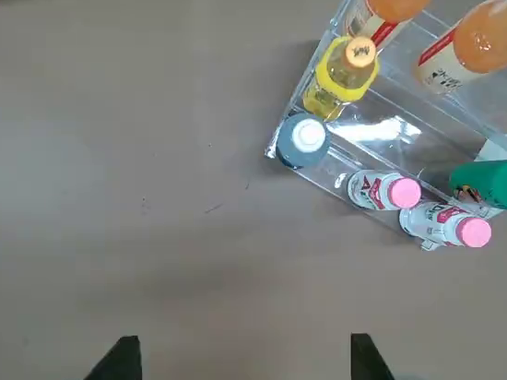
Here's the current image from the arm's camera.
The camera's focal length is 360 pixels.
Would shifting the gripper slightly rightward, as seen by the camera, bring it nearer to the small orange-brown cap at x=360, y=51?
yes
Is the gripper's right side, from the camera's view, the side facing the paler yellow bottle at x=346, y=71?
yes
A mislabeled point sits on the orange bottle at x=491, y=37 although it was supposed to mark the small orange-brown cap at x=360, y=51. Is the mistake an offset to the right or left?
right
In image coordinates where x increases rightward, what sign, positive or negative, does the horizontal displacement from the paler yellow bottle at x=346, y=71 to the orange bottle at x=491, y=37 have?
positive
